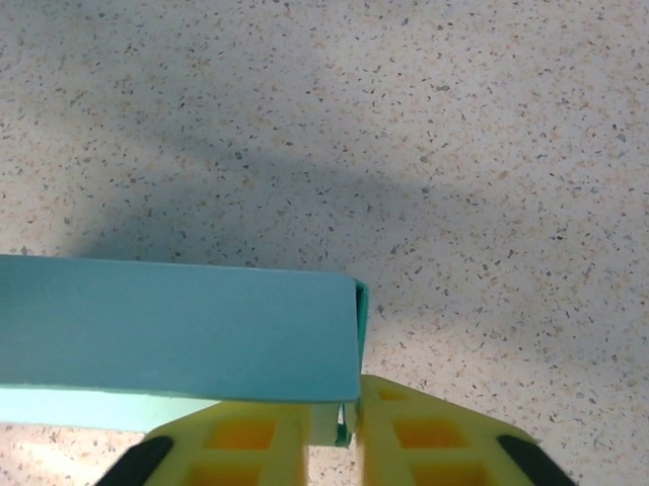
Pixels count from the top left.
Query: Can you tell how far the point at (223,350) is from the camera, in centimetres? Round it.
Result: 8 centimetres
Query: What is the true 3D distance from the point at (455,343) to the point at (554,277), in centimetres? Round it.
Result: 6 centimetres
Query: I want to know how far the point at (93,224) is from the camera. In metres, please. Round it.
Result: 0.21 metres
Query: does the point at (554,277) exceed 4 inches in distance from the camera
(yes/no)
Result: Yes
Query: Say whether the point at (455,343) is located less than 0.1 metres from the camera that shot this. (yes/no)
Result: No
